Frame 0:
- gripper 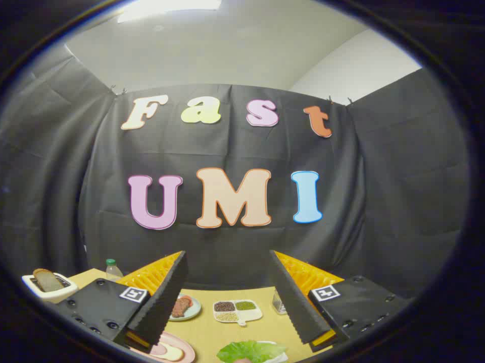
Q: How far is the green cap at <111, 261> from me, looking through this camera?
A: 0.329 metres.
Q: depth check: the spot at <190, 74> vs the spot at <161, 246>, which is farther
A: The spot at <190, 74>.
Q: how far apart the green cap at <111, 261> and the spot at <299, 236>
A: 0.851 metres.
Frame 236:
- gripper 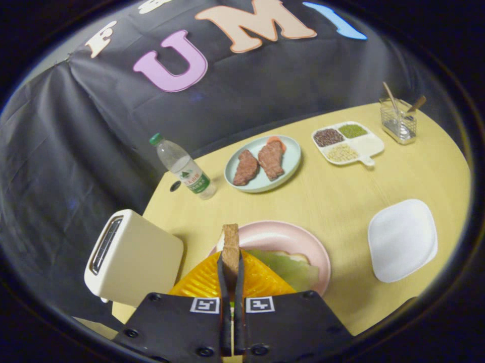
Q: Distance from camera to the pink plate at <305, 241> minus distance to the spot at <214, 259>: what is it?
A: 0.113 metres.
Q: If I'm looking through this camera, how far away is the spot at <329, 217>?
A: 0.269 metres.
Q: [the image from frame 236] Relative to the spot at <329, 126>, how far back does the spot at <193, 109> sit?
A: 0.182 metres.
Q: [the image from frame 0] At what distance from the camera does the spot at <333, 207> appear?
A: 0.845 metres.
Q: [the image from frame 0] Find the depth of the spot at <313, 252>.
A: 0.764 metres.
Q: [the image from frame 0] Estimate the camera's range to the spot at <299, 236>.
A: 0.800 metres.
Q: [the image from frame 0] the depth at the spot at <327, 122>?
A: 1.064 metres.
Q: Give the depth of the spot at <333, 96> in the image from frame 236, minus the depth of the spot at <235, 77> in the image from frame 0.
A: -1.448 metres.
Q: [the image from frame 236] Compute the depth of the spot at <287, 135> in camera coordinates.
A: 0.512 metres.
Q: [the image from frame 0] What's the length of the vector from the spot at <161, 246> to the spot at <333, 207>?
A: 0.965 metres.
